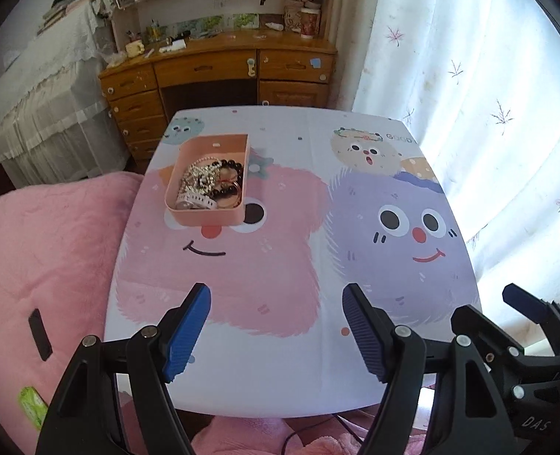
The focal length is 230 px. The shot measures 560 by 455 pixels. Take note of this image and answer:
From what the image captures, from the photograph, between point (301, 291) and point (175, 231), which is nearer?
point (301, 291)

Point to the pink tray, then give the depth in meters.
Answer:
(210, 216), 0.335 meters

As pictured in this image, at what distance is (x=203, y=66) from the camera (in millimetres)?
791

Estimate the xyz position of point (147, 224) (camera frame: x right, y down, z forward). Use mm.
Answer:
(-236, -4, 354)

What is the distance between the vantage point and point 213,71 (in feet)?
2.70

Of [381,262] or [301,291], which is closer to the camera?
[301,291]

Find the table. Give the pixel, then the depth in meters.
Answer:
[283, 378], 0.250 meters

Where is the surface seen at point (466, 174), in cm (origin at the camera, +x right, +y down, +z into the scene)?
(40.3, -11.2, 35.4)

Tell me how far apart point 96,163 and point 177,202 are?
1.24 m

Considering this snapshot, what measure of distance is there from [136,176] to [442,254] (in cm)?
89.1

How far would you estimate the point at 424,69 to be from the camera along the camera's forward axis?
38.8 centimetres

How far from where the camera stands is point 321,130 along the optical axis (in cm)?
50.6

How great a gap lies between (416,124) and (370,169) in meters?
0.26

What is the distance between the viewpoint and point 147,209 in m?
0.37

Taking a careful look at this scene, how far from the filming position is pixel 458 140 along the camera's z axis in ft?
1.13

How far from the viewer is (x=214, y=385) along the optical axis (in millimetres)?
238

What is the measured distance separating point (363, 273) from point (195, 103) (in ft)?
3.78

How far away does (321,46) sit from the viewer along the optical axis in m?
0.77

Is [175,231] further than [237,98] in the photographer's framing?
No
